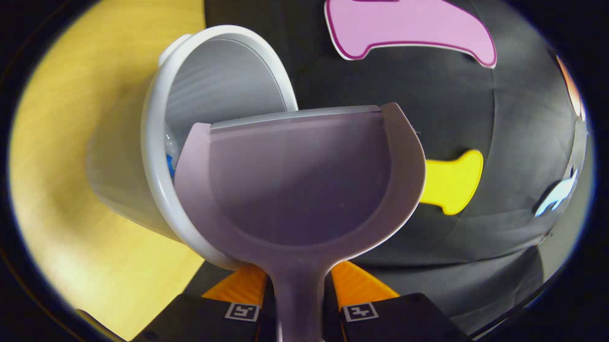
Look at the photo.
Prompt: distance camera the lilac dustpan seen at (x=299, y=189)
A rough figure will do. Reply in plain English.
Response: The lilac dustpan seen at (x=299, y=189) has a depth from the camera of 6in.

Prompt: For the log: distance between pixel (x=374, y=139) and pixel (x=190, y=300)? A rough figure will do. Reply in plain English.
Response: A string stretched from pixel (x=374, y=139) to pixel (x=190, y=300) would measure 7in.

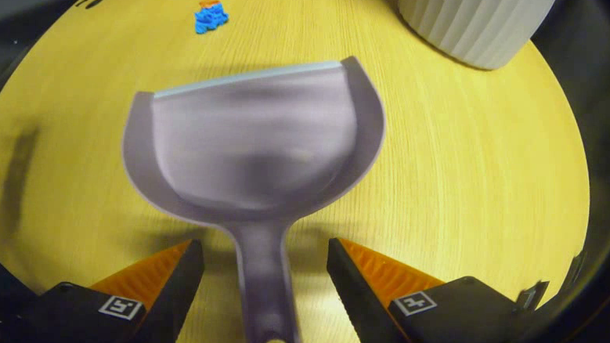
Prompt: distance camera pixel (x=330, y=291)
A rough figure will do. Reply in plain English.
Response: Pixel (x=330, y=291) has a depth from the camera of 7in.

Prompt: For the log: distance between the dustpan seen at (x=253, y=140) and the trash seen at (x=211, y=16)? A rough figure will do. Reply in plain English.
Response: A string stretched from the dustpan seen at (x=253, y=140) to the trash seen at (x=211, y=16) would measure 8in.

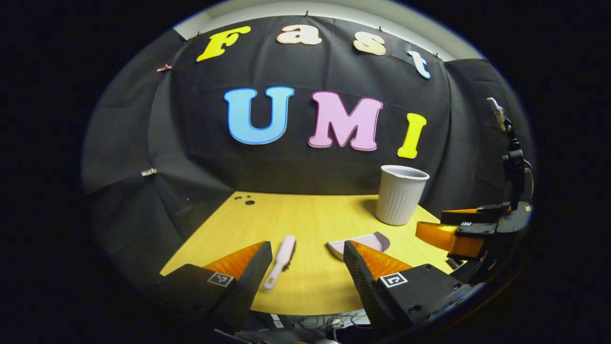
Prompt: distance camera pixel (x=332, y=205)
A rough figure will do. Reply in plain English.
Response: Pixel (x=332, y=205) has a depth from the camera of 29in.

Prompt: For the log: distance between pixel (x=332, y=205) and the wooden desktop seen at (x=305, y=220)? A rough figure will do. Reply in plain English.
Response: A string stretched from pixel (x=332, y=205) to the wooden desktop seen at (x=305, y=220) would measure 8in.

